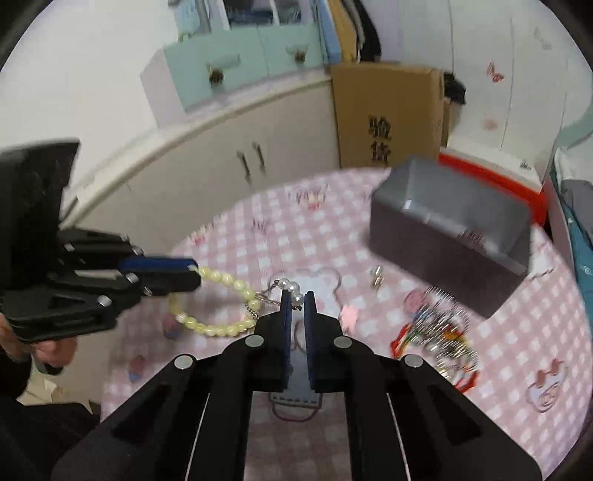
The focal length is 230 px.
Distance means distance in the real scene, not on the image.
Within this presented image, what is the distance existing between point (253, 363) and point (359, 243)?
18.2cm

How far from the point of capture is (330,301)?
191mm

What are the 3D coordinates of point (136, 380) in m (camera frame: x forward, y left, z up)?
(0.155, 0.159, -0.139)

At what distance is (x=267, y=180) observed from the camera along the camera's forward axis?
32.49 inches

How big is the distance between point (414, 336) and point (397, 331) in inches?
0.60

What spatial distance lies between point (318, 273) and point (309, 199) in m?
0.118

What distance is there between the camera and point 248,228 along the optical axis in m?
0.279

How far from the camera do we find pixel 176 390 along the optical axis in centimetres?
5.1

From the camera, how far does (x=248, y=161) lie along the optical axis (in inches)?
28.55

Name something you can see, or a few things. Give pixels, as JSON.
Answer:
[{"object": "bracelet", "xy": [222, 307]}]

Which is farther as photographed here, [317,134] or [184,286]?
[317,134]

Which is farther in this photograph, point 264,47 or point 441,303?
point 264,47

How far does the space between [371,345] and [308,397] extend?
62mm

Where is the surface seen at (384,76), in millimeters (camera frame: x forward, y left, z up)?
(632, -326, 606)

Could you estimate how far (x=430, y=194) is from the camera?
22.1 centimetres

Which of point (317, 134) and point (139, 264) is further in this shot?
point (317, 134)

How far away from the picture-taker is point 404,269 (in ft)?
0.641

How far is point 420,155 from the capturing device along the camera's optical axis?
2.579 feet
